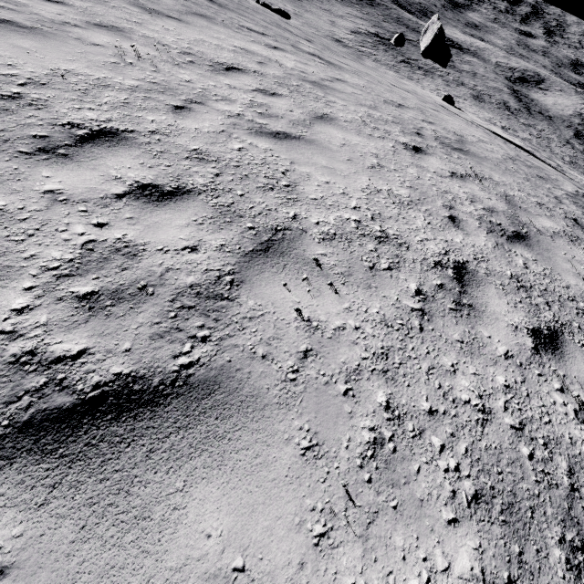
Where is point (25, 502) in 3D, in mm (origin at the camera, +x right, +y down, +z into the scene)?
(-1087, 857, 1189)

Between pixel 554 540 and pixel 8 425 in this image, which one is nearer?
pixel 8 425

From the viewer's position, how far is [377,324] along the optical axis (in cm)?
238

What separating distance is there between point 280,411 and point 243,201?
209cm

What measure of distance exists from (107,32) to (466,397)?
7.45 meters

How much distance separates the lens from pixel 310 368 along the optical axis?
1935 mm

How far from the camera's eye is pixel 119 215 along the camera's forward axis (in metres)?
2.37

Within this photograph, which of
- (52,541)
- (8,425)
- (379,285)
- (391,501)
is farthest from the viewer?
(379,285)

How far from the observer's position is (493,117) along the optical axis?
3869 cm

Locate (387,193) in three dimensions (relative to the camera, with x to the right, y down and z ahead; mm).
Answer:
(1343, -1382, 4113)

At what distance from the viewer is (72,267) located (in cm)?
195

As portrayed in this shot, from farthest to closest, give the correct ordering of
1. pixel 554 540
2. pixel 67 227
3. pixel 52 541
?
pixel 67 227, pixel 554 540, pixel 52 541

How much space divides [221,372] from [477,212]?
503cm

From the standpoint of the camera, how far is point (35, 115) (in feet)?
9.45

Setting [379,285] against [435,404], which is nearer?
[435,404]

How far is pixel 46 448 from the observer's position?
1315 mm

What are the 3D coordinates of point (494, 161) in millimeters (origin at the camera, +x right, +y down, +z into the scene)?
(5597, -3601, 8086)

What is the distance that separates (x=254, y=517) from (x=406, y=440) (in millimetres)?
1016

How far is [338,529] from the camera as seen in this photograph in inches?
55.9

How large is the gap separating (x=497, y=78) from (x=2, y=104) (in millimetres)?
82431

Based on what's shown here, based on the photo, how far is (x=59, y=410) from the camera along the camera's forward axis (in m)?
1.42

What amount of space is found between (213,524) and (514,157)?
43.8 ft

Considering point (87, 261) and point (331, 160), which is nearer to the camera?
point (87, 261)
